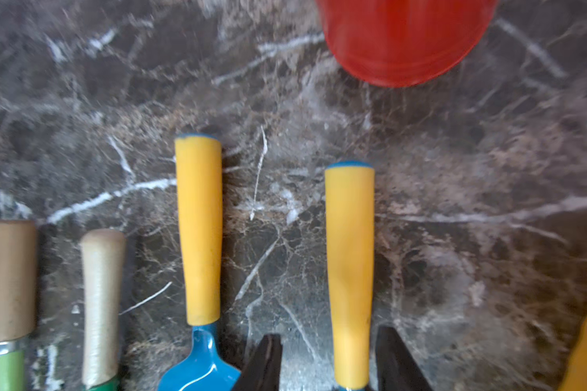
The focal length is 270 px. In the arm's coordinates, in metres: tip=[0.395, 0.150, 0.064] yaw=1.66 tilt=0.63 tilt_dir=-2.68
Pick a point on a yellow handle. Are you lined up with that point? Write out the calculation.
Yellow handle: at (349, 273)
Spot straight below the gripper: (349, 322)
Gap right in the picture ~ 0.000 m
Gap up in the picture ~ 0.021 m
Picture right, in the arm's axes = (cos(yaw), sin(yaw)) = (cos(1.66), sin(1.66)) = (-0.089, 0.996)
Picture up, in the arm's axes = (-sin(yaw), cos(yaw)) = (-0.996, -0.089)
Move = gap right * picture right + gap up * picture up = 0.000 * (-0.089, 0.996) + 0.021 * (-0.996, -0.089) = (-0.021, -0.002) m
Goal = tip + move = (0.395, 0.150) + (-0.021, -0.002) = (0.374, 0.148) m
Distance to move = sqrt((-0.021)**2 + (-0.002)**2) = 0.021 m
Lined up (within 0.02 m)? 0.021 >= 0.02, so no
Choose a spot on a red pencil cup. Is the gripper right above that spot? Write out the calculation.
Red pencil cup: at (404, 22)
Spot straight below the gripper: (349, 322)
Gap right in the picture ~ 0.026 m
Gap up in the picture ~ 0.114 m
Picture right, in the arm's axes = (cos(yaw), sin(yaw)) = (cos(1.66), sin(1.66)) = (-0.089, 0.996)
Picture up, in the arm's axes = (-sin(yaw), cos(yaw)) = (-0.996, -0.089)
Move = gap right * picture right + gap up * picture up = 0.026 * (-0.089, 0.996) + 0.114 * (-0.996, -0.089) = (-0.116, 0.016) m
Goal = tip + move = (0.395, 0.150) + (-0.116, 0.016) = (0.279, 0.166) m
Distance to move = sqrt((-0.116)**2 + 0.016**2) = 0.117 m
Lined up (within 0.02 m)? 0.117 >= 0.02, so no
